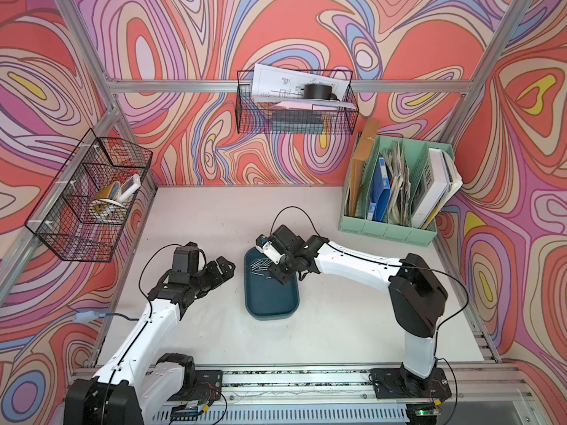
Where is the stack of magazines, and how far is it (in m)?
(399, 214), 1.018 m
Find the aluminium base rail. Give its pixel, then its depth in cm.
(283, 395), 73.9 cm
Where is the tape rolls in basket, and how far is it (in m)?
(116, 193), 0.770 m
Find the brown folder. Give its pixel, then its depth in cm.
(365, 144), 87.9 cm
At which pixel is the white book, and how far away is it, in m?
(442, 177), 0.884 m
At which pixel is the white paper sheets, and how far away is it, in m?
(270, 84), 0.874 m
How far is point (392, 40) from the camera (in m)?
0.834
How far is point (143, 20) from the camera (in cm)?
78.8
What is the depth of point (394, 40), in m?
0.836
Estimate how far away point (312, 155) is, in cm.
115.7
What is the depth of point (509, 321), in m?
0.796
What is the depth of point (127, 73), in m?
0.888
